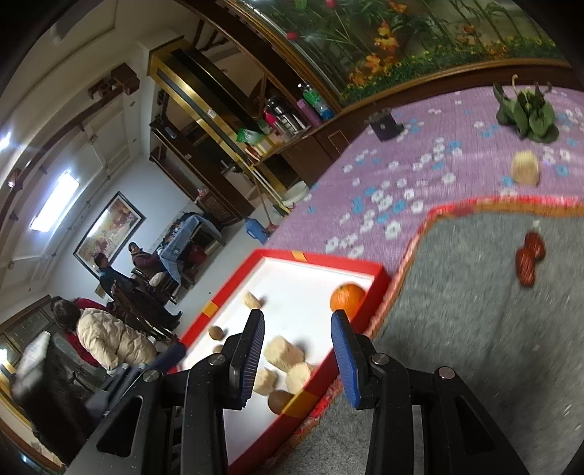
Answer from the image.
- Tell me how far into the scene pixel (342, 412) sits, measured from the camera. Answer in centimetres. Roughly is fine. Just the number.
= 14
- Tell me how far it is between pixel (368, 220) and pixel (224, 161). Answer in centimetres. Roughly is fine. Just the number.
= 484
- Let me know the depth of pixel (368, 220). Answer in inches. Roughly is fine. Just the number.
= 12
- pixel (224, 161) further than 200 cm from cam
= yep
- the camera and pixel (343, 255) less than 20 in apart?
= yep
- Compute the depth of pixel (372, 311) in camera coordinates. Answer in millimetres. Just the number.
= 183
